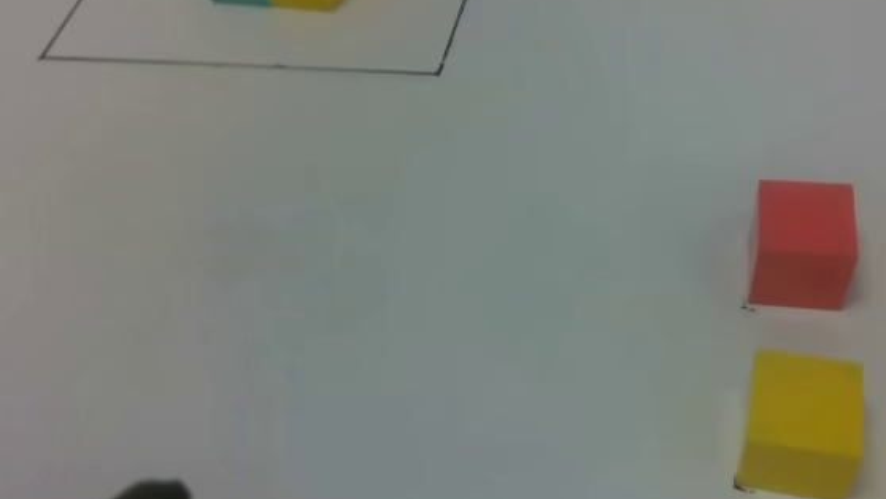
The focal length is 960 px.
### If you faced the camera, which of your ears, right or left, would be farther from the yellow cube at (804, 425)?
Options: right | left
right

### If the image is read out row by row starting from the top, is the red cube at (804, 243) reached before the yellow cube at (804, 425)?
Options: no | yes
yes

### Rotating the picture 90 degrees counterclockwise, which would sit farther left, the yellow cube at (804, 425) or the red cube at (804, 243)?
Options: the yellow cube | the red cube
the red cube

